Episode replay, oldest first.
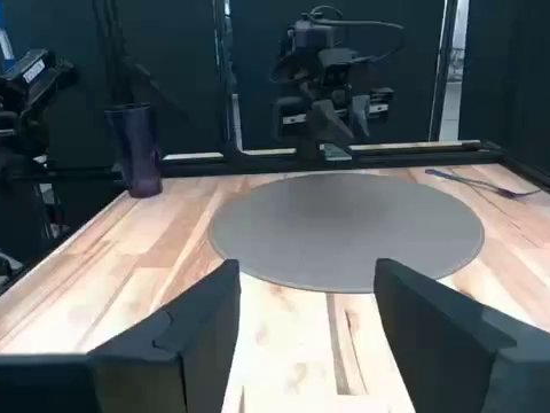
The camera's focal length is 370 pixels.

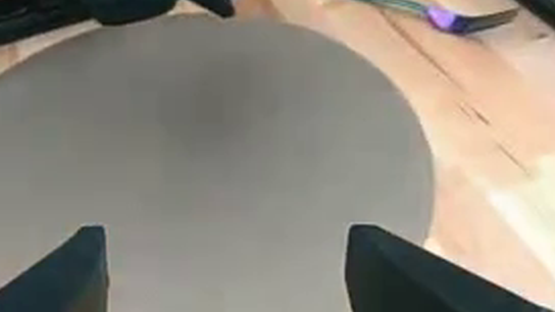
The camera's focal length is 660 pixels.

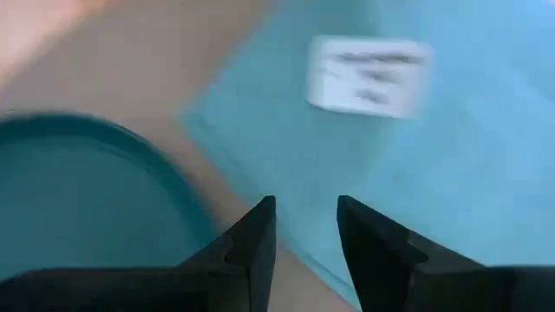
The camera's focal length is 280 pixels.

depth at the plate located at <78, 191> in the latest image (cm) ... 16.2
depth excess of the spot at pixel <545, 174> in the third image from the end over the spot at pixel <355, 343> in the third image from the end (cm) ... 29.8
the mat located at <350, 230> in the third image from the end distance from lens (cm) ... 50.4
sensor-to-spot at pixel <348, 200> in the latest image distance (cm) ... 9.9
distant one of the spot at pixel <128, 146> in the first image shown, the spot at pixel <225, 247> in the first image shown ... spot at pixel <128, 146> in the first image shown
